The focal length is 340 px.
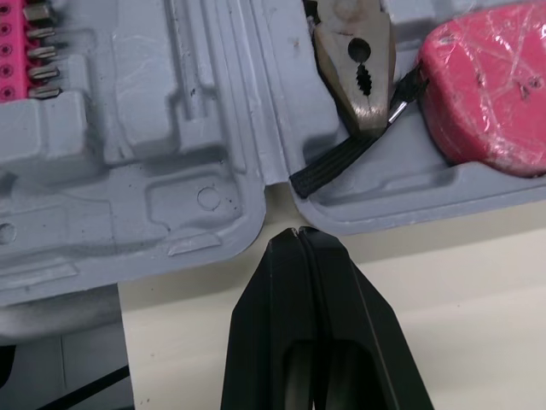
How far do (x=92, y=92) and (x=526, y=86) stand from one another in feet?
0.47

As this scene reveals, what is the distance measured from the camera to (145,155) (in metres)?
0.11

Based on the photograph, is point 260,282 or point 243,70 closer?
point 260,282

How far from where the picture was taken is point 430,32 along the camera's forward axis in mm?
110

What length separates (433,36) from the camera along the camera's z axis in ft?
0.35

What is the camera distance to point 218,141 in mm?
106

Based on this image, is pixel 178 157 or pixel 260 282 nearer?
pixel 260 282

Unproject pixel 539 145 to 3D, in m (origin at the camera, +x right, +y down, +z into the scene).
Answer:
(0.080, -0.018, 0.099)

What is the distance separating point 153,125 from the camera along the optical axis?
107 millimetres

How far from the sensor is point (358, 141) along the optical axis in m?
0.11

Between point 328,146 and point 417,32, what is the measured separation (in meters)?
0.06

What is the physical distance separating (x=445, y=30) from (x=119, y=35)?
0.11m

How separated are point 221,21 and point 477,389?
0.487ft

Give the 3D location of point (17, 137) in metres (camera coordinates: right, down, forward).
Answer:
(-0.081, -0.022, 0.104)

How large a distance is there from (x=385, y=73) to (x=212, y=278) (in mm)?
88

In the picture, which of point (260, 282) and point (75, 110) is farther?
point (75, 110)

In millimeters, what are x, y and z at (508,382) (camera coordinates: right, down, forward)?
(78, 58, 109)

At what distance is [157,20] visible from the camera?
11.4 centimetres

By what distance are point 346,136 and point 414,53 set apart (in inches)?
1.66

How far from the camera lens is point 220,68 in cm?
10.7

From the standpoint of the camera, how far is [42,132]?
0.340 feet
